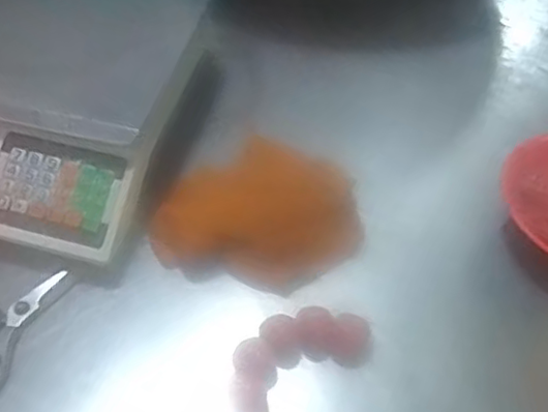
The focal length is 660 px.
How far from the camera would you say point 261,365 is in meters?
0.541

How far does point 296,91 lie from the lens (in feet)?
2.598

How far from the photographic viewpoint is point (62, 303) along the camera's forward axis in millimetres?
592

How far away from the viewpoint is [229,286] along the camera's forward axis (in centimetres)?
60.8

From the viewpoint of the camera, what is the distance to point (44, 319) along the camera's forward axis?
22.91 inches

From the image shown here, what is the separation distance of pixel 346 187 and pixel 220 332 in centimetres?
18.6

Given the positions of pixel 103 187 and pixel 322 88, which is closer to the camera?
pixel 103 187

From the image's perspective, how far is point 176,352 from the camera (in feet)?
1.911

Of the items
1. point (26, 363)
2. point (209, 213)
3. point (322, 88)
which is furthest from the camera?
point (322, 88)

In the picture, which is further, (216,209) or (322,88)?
(322,88)

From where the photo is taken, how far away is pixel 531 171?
0.645m

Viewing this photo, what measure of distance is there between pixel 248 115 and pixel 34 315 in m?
0.325

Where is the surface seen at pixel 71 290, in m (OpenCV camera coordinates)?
(-0.185, 0.077, 0.599)

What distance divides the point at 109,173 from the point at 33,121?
3.50 inches

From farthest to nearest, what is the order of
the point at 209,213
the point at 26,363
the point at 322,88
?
the point at 322,88 → the point at 209,213 → the point at 26,363

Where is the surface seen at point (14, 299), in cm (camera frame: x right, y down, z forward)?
(-23.3, 8.4, 58.8)

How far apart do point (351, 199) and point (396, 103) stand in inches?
8.79

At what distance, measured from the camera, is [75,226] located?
593mm

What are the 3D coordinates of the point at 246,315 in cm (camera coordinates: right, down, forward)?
(-2.5, 9.9, 59.7)

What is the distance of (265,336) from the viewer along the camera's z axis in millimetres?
548

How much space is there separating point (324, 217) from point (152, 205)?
0.167 metres
